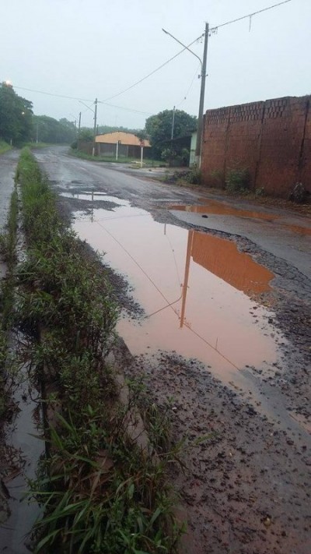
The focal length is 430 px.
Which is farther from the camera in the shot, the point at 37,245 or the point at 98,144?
the point at 98,144

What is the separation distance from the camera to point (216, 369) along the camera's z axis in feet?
11.7

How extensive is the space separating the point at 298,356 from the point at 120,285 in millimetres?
2524

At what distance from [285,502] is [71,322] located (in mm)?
2003

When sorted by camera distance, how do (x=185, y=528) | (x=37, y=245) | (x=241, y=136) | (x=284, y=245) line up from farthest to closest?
(x=241, y=136), (x=284, y=245), (x=37, y=245), (x=185, y=528)

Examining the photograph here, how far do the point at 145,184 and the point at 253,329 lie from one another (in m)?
16.8

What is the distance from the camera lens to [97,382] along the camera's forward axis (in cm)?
279

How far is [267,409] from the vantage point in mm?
2980

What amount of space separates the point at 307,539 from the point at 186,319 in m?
2.70

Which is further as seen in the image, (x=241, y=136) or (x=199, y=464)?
(x=241, y=136)

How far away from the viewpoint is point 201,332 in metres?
4.27

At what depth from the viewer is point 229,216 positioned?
11.5 metres

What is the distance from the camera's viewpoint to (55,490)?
6.86ft

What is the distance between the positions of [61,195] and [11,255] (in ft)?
24.9

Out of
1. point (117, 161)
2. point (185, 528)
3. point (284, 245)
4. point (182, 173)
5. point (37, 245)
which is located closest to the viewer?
point (185, 528)

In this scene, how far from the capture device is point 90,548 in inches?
70.2

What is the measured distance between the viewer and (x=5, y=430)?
2.75 meters

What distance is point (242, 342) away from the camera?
4.07 meters

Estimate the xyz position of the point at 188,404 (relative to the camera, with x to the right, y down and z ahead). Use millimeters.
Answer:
(231, 892, 2980)

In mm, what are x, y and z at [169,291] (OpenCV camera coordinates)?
(183, 178, 5426)

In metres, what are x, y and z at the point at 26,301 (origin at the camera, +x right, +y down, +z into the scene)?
(-1.22, 0.23, 4.02)

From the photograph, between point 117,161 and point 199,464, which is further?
point 117,161

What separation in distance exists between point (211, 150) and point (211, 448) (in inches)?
741
